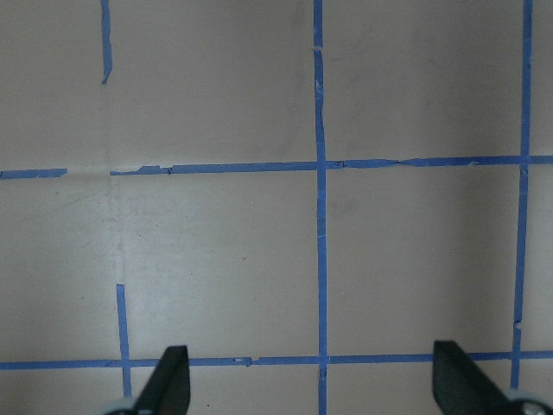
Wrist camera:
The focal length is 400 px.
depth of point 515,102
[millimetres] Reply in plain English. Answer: I'd estimate 464 millimetres.
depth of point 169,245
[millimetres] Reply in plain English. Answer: I'd estimate 487 millimetres.
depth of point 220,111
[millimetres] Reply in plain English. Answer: I'd estimate 470 millimetres.
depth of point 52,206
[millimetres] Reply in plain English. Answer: I'd estimate 484 millimetres.
